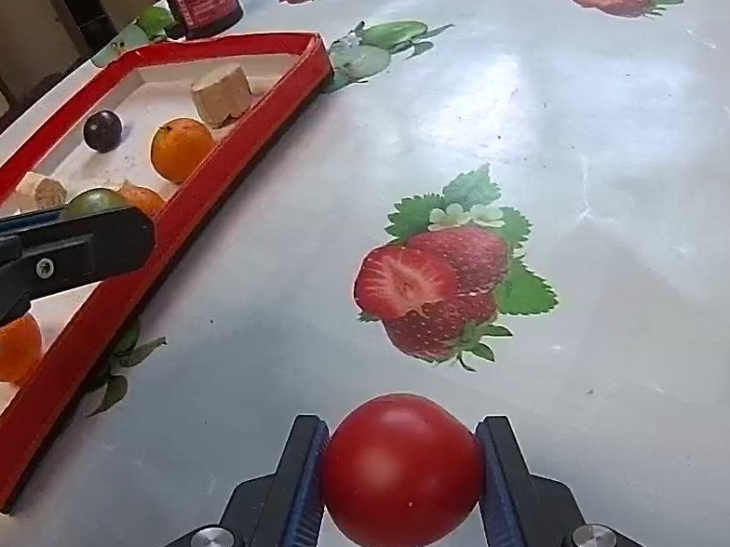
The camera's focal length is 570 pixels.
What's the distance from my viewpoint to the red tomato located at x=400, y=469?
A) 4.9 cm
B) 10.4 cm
B
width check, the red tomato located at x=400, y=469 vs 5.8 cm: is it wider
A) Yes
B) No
B
